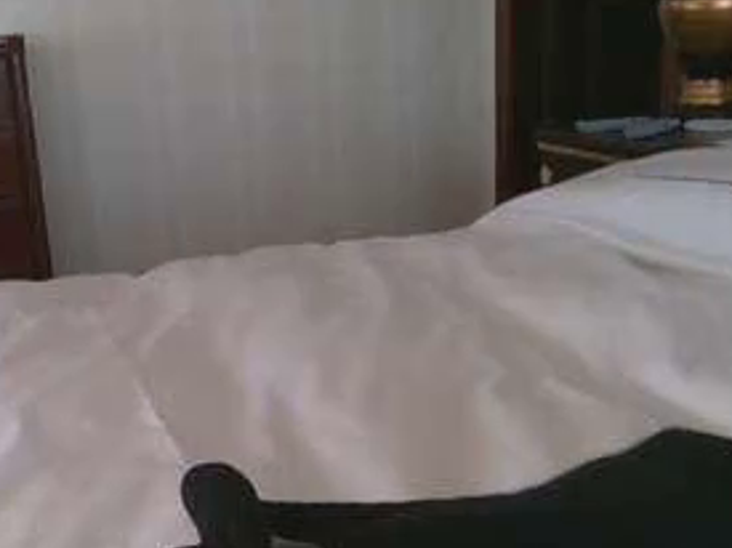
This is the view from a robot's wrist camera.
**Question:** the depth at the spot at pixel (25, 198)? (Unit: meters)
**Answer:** roughly 2.62 m

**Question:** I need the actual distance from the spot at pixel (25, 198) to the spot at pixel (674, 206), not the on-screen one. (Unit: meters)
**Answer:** roughly 1.81 m

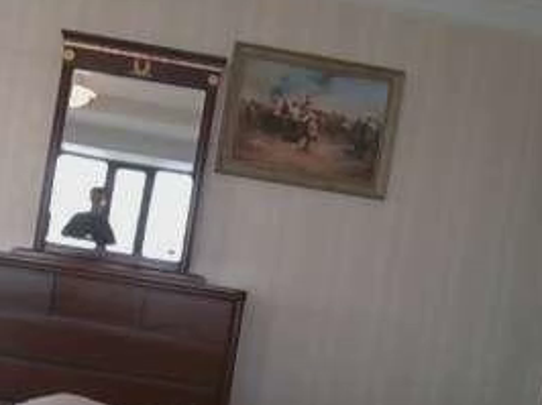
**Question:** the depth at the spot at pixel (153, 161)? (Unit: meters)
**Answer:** roughly 3.66 m

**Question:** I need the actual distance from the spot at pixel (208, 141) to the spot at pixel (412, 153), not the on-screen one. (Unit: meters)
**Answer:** roughly 0.96 m

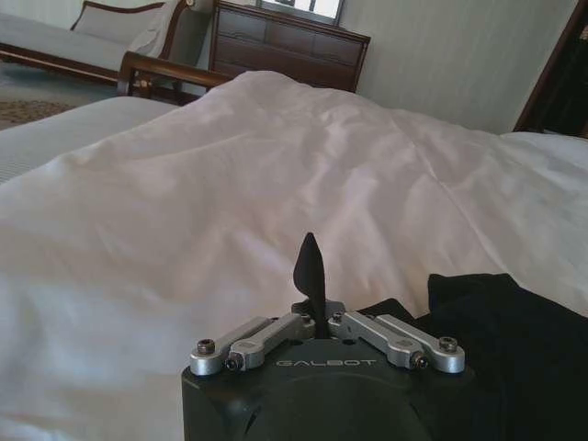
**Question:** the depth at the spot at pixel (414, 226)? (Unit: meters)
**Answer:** roughly 0.43 m

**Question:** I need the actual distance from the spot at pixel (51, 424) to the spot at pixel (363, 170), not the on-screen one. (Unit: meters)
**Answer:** roughly 0.49 m

